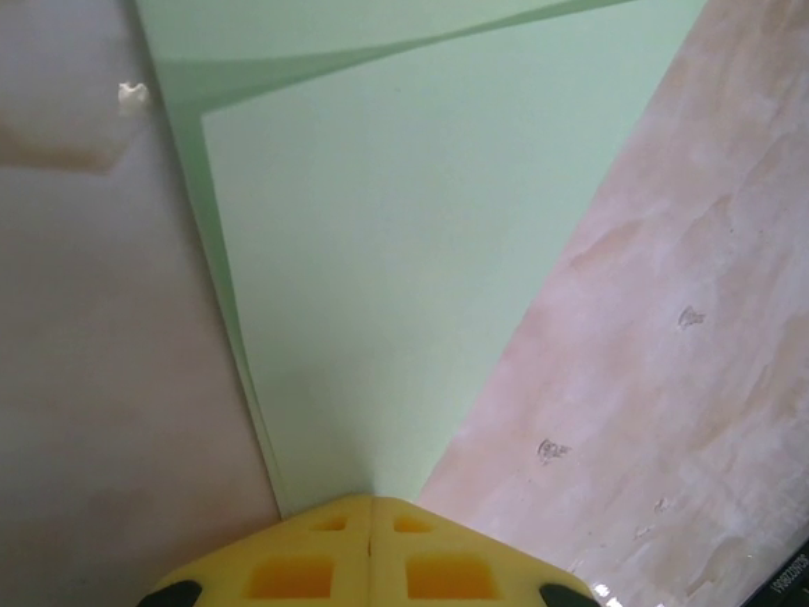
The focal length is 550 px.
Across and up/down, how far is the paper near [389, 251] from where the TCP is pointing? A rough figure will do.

In the wrist camera view, aligning the jaws with the paper takes a move of 2 mm to the right and 48 mm up.

